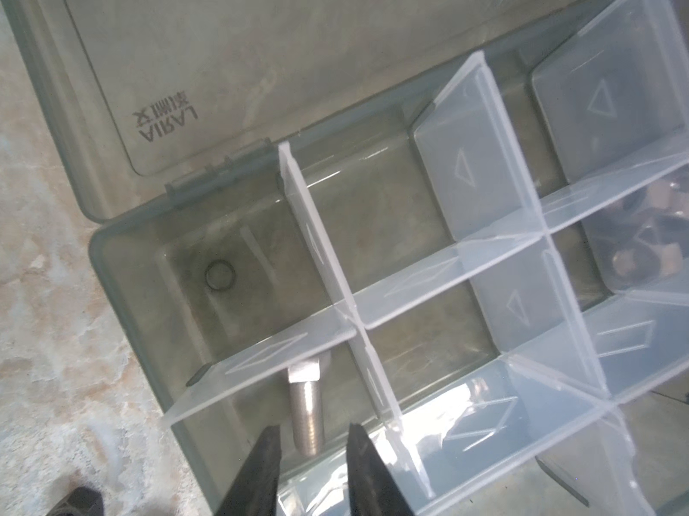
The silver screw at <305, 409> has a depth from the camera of 13.9 centimeters.
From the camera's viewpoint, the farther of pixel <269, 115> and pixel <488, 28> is pixel <488, 28>.
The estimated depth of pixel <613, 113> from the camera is 15.0 centimeters.
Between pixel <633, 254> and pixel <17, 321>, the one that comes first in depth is pixel <17, 321>.
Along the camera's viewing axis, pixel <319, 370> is 14.1 centimeters out.
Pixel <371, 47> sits 16.0 centimeters from the camera.
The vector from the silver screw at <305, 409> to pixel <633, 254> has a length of 18.3 centimeters.
